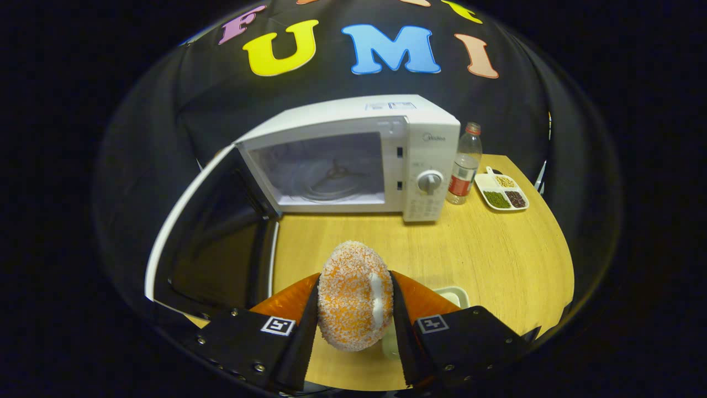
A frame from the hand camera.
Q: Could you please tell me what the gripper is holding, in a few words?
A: An orange, bun-like item with white grains
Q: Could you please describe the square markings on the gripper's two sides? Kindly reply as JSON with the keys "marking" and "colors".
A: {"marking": "square printed tags", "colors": ["black", "white"]}
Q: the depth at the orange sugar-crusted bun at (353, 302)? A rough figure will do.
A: ~0.10 meters
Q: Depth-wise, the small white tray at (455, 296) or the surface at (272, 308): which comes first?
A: the surface at (272, 308)
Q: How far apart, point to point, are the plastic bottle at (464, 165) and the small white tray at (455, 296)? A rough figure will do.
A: ~0.29 meters
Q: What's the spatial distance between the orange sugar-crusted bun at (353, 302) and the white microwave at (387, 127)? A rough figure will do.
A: ~0.25 meters
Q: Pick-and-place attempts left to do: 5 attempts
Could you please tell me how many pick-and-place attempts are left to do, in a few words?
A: 5 attempts
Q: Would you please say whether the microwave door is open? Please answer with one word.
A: Yes
